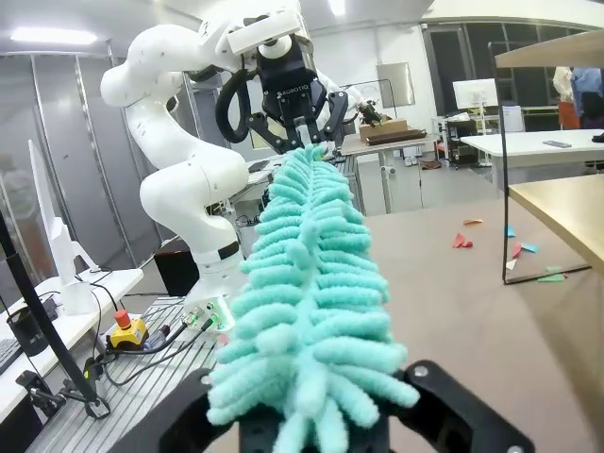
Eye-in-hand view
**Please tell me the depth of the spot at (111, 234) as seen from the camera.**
366.8 centimeters

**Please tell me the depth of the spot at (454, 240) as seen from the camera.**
65.5 centimeters

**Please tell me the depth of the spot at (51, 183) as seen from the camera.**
278.6 centimeters

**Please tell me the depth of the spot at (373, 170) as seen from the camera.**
452.4 centimeters

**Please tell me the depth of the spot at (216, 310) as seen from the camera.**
74.9 centimeters

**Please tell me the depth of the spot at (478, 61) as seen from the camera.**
525.2 centimeters

